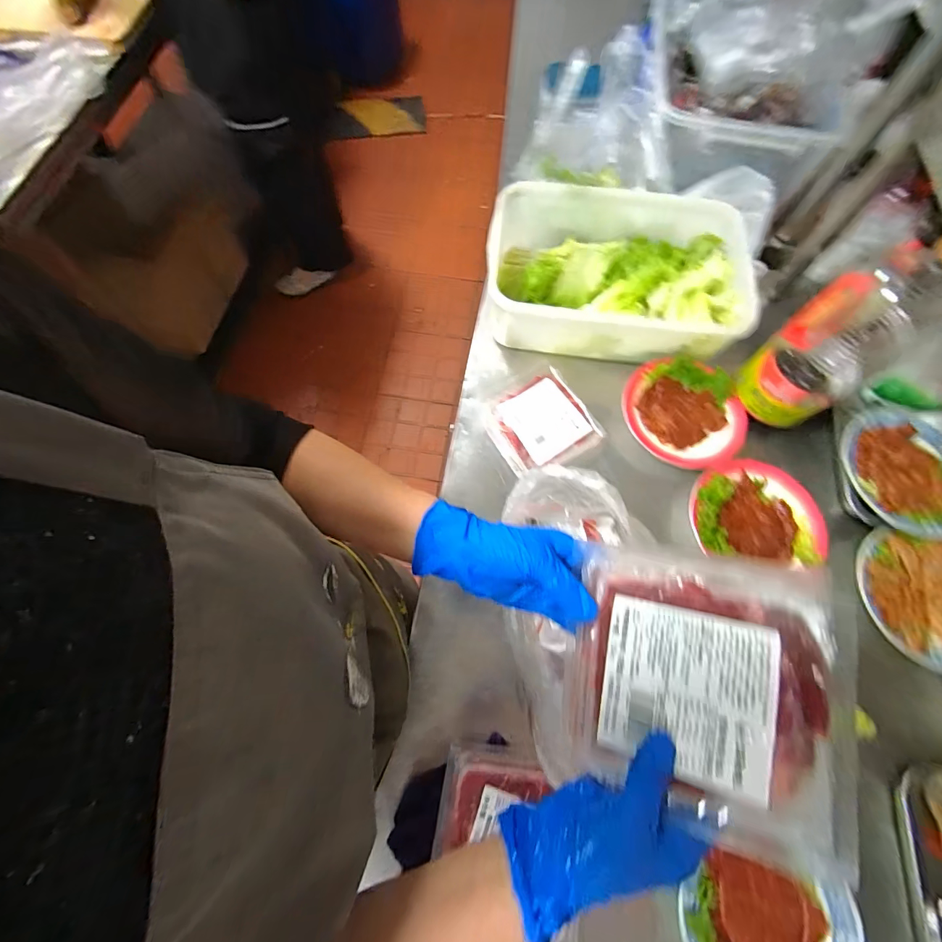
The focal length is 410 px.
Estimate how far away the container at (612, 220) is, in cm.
62.0
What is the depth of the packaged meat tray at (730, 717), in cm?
27.5
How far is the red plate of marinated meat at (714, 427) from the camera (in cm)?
58.6
